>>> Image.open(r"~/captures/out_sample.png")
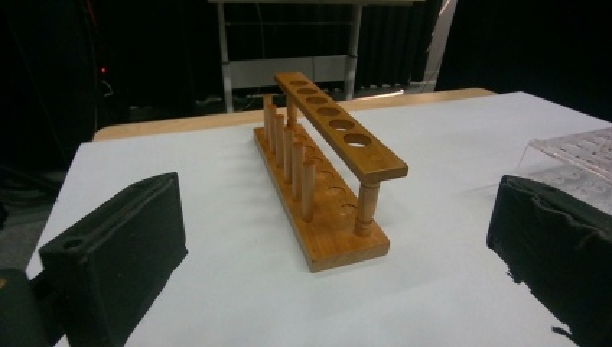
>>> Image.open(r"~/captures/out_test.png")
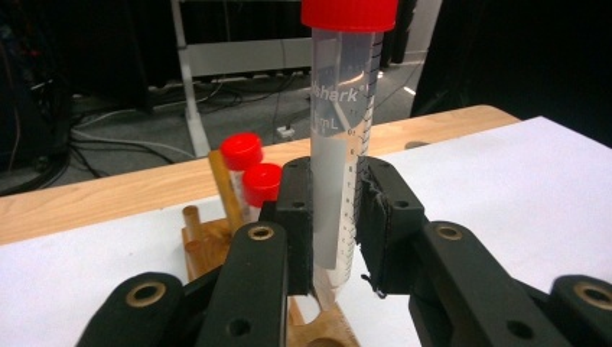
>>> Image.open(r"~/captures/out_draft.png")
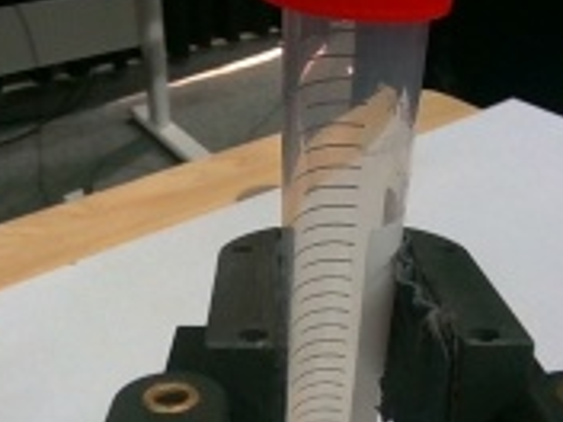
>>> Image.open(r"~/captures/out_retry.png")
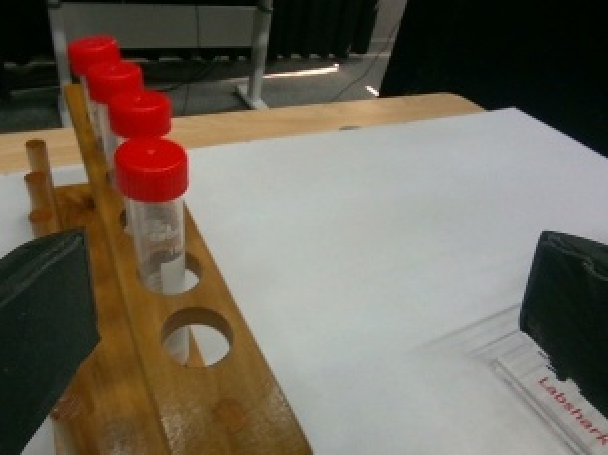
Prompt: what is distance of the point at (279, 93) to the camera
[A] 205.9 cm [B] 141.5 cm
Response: A

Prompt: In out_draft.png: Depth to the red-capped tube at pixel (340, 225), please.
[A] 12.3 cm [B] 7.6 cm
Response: B

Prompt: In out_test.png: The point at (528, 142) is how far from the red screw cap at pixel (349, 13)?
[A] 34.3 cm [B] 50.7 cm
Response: B

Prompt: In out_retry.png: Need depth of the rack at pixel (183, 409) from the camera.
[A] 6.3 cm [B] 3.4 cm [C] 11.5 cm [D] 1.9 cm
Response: C

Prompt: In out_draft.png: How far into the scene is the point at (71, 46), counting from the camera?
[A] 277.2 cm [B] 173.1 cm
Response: B

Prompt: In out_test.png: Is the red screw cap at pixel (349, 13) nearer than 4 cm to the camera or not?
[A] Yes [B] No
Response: B

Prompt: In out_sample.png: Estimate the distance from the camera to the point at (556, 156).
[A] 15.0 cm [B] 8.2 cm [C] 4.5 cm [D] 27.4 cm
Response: D

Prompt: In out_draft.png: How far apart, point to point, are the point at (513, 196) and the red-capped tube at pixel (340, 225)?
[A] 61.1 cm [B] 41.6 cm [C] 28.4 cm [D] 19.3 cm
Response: B

